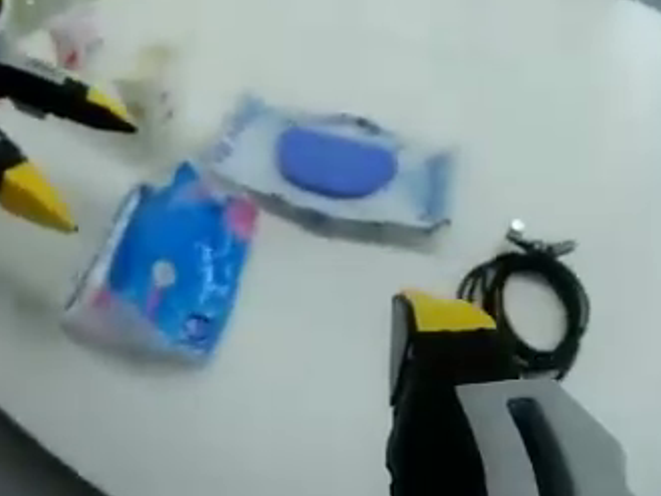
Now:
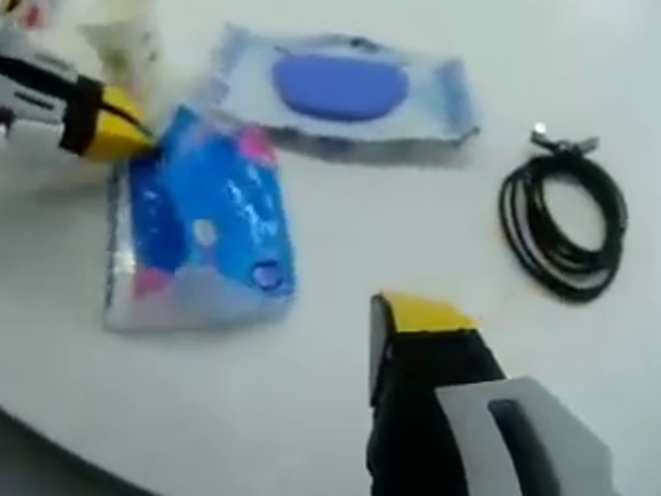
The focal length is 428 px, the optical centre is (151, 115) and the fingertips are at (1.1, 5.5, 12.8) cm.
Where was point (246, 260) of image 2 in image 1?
[185, 310]
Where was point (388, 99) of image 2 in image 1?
[374, 181]
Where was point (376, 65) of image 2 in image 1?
[372, 147]
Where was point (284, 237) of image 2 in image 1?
[229, 300]
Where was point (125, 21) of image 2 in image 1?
[149, 79]
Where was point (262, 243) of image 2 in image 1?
[206, 301]
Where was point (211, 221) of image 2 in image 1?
[174, 267]
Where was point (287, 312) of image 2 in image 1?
[209, 364]
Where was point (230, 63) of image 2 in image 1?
[239, 128]
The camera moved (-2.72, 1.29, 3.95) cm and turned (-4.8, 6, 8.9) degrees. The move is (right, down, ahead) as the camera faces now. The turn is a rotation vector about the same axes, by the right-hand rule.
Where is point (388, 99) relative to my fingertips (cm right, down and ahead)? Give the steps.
Match in image 1: (374, 181)
Lens distortion: large, but it has little effect on this depth
Corrected for the turn = (374, 181) rotated by (4.8, -6, -8.9) degrees = (323, 113)
Disparity in x = 323 - 388 = -65 px
Pixels from centre = 323 - 151 = 172 px
Depth = (focal length * move right - pixels from centre * move ahead) / disparity = (428 * (-2.72) - 172 * 3.95) / (-65) = (-1164.16 - 679.4) / (-65) = -1843.56 / (-65) = 28.4 cm
Right of the camera: about 17.7 cm
Down from the camera: about -1.2 cm
From the fingertips = (right, down, depth) - fingertips = (17.7, -1.2, 28.4) - (1.1, 5.5, 12.8) = (16.6, -6.7, 15.6) cm
Between the fingers? no
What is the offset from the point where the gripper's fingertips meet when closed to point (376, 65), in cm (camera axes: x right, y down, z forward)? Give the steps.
Match in image 1: (372, 147)
Lens distortion: large, but it has little effect on this depth
Corrected for the turn = (372, 147) rotated by (4.8, -6, -8.9) degrees = (318, 81)
Disparity in x = 318 - 376 = -58 px
Pixels from centre = 318 - 151 = 167 px
Depth = (focal length * move right - pixels from centre * move ahead) / disparity = (428 * (-2.72) - 167 * 3.95) / (-58) = (-1164.16 - 659.65) / (-58) = -1823.81 / (-58) = 31.4 cm
Right of the camera: about 18.4 cm
Down from the camera: about -4.1 cm
From the fingertips = (right, down, depth) - fingertips = (18.4, -4.1, 31.4) - (1.1, 5.5, 12.8) = (17.3, -9.6, 18.6) cm
Between the fingers? no
